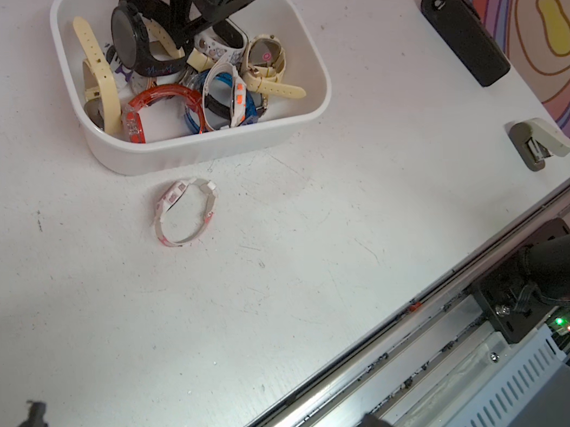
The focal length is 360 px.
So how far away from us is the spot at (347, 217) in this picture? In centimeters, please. 41.2cm
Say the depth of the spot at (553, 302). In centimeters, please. 48.0cm
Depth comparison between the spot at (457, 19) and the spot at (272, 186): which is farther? the spot at (457, 19)
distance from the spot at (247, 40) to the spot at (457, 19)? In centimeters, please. 36.2cm
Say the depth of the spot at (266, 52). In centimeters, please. 39.0cm
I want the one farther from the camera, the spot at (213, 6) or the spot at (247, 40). the spot at (247, 40)
